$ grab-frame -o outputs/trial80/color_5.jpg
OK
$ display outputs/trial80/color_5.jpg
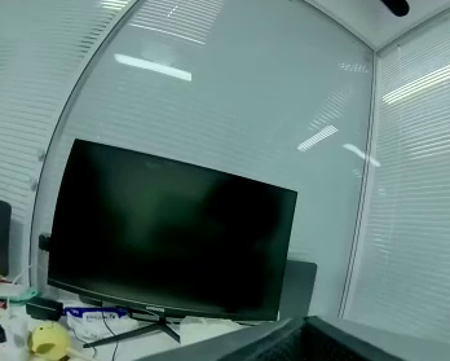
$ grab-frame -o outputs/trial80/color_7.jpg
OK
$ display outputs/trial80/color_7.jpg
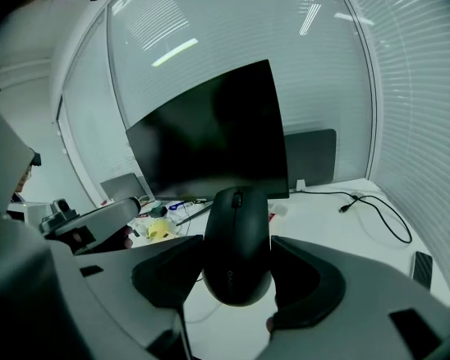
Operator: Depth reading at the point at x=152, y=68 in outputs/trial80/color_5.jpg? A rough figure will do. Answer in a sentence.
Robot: From where the picture was taken, the point at x=152, y=68 in outputs/trial80/color_5.jpg is about 0.74 m away.
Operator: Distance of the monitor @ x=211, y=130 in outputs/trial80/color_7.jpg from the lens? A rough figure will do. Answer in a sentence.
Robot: From where the picture was taken, the monitor @ x=211, y=130 in outputs/trial80/color_7.jpg is about 0.33 m away.
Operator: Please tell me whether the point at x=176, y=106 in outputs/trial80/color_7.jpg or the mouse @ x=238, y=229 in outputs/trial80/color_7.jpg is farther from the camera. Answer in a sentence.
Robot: Between the point at x=176, y=106 in outputs/trial80/color_7.jpg and the mouse @ x=238, y=229 in outputs/trial80/color_7.jpg, the object deeper in the scene is the point at x=176, y=106 in outputs/trial80/color_7.jpg.
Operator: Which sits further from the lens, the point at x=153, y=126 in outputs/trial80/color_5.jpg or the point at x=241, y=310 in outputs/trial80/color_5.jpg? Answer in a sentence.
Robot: Given the point at x=241, y=310 in outputs/trial80/color_5.jpg and the point at x=153, y=126 in outputs/trial80/color_5.jpg, the farther one from the lens is the point at x=153, y=126 in outputs/trial80/color_5.jpg.
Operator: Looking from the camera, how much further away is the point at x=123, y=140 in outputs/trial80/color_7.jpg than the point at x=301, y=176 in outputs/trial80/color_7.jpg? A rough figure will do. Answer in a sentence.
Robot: The additional distance from the camera to the point at x=123, y=140 in outputs/trial80/color_7.jpg, beyond the point at x=301, y=176 in outputs/trial80/color_7.jpg, is 0.23 m.
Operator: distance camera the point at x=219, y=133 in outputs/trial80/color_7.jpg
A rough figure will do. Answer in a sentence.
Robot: From the lens, the point at x=219, y=133 in outputs/trial80/color_7.jpg is about 0.32 m away.
